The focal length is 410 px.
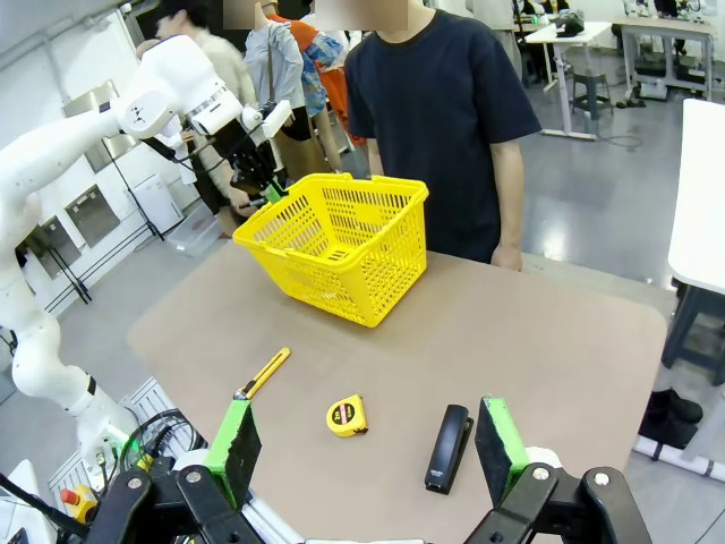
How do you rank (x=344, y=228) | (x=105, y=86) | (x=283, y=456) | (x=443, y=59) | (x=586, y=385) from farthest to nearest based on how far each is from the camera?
(x=105, y=86) → (x=344, y=228) → (x=443, y=59) → (x=283, y=456) → (x=586, y=385)

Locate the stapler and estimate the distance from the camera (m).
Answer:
(453,449), 0.494 m

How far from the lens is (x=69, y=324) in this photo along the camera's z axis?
10.385ft

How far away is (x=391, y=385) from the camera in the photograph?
655 mm

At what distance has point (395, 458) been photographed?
55.2 centimetres

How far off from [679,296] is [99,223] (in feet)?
15.23

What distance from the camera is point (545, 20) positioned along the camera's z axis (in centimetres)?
315.4

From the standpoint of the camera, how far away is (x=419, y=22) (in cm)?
68.9

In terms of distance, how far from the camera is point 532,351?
0.61m

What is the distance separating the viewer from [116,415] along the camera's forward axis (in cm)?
88.9

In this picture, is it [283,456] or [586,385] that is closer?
[586,385]

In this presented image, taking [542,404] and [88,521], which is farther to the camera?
[88,521]

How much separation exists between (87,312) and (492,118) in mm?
3782

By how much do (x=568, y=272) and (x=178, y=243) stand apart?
10.211 feet

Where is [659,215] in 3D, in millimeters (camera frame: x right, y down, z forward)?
(1820, -405, 2039)

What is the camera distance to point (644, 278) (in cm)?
177.2

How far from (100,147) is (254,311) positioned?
142.06 inches

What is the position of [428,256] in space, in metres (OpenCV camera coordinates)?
(0.141, -0.054, 0.878)
